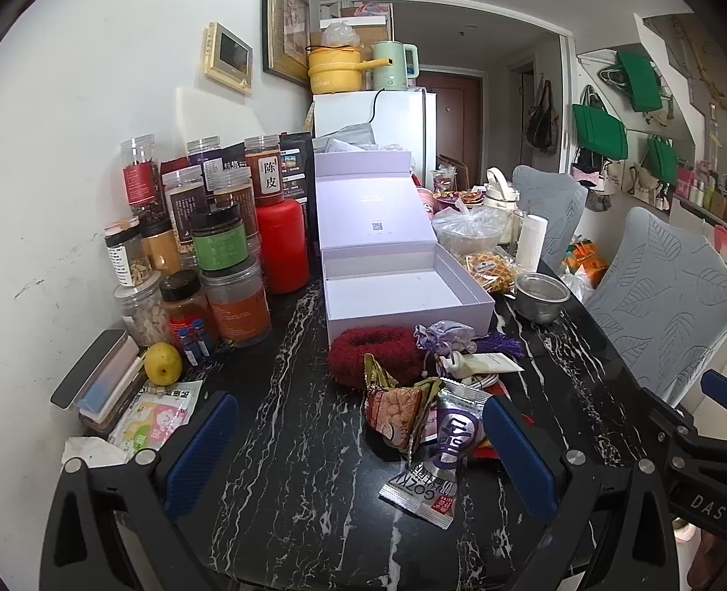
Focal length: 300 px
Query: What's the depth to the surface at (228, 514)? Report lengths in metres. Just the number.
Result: 0.185
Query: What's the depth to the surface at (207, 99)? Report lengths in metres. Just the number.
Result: 0.483
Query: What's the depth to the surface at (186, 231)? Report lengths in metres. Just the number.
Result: 0.344
